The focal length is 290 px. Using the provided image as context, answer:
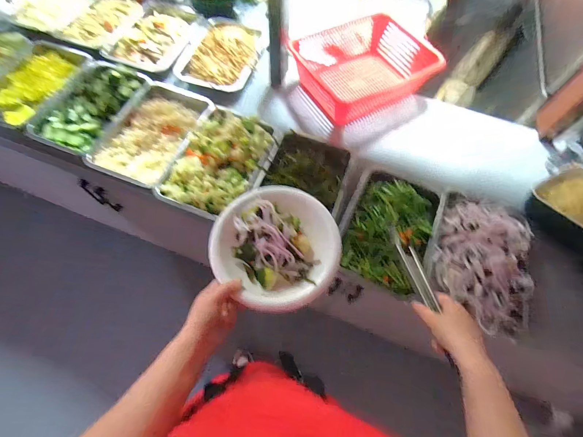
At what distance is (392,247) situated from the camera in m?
0.610

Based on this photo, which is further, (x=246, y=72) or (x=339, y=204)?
(x=246, y=72)

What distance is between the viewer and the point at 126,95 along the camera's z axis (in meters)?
0.766

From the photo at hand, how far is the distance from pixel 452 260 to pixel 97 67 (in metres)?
1.017

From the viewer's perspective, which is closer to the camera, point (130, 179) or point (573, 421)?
point (130, 179)

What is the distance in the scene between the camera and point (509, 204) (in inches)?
25.63

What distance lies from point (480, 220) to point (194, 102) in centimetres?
74.6

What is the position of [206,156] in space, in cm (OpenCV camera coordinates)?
(-19.7, -14.4, 66.2)

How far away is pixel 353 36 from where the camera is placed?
2.872ft

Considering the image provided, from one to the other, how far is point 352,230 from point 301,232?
182 mm

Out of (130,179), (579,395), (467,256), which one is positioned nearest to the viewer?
(467,256)

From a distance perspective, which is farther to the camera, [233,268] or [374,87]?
[374,87]

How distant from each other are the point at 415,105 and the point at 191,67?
0.654 m

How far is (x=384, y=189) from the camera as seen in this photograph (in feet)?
2.204

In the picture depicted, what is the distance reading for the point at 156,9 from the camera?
912mm

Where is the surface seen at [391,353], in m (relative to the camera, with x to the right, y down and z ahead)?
(0.268, 0.362, 0.764)

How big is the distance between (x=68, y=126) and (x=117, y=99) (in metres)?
0.135

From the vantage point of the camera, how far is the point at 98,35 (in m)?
0.838

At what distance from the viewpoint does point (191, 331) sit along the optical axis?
15.60 inches

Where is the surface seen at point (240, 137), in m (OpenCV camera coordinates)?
(-0.122, -0.195, 0.687)

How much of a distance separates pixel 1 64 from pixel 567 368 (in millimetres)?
2170

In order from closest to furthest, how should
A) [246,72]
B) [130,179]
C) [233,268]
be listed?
[233,268], [130,179], [246,72]

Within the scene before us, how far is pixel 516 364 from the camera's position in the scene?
129.3 centimetres
